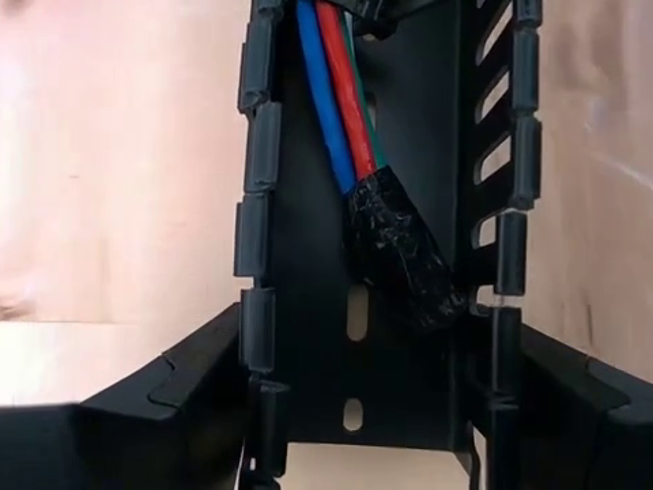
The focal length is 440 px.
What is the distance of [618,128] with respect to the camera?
0.380 ft

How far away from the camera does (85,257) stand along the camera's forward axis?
0.393ft

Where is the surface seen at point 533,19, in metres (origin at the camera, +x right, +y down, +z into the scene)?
(0.037, -0.041, 0.080)

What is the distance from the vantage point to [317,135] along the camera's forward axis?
3.98 inches

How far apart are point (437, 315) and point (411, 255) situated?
0.047 feet

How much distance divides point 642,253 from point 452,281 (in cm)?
5.5

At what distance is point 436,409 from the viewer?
10.3 cm

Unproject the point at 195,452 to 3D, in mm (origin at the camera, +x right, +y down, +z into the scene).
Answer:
(-19, 30, 63)

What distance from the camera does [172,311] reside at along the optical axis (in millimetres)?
117

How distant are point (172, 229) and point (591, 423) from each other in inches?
4.03

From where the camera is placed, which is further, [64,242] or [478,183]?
[64,242]

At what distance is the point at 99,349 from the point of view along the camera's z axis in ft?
0.383

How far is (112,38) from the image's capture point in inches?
4.98

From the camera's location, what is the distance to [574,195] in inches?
4.51

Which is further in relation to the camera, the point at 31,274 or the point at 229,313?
the point at 31,274

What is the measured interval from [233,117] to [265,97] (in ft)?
0.161

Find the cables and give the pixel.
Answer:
[346, 110]
